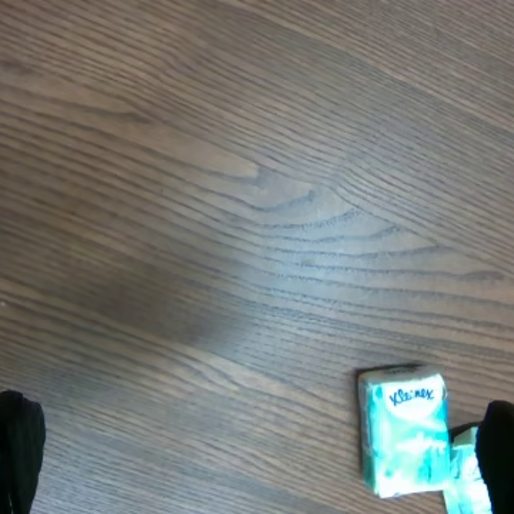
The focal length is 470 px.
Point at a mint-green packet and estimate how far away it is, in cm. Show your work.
Pixel: (401, 391)
Edge pixels: (362, 434), (448, 429)
Size in pixels = sqrt((448 - 362)**2 + (434 - 429)**2) = 86 px
Real size ~ 5.2 cm
Depth = focal length * real size / size in pixels = 470 * 5.2 / 86 = 28.4 cm
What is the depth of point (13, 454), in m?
0.088
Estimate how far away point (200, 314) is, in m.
0.293
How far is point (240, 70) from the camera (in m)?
0.288
